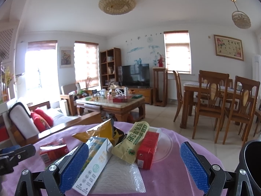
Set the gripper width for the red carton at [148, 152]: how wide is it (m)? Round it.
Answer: 0.03 m
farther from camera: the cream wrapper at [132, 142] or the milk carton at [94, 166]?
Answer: The cream wrapper
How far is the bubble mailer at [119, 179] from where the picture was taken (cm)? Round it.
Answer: 19 cm
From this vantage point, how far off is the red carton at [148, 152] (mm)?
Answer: 216 mm
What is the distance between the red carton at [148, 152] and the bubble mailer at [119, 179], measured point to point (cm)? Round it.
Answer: 8 cm
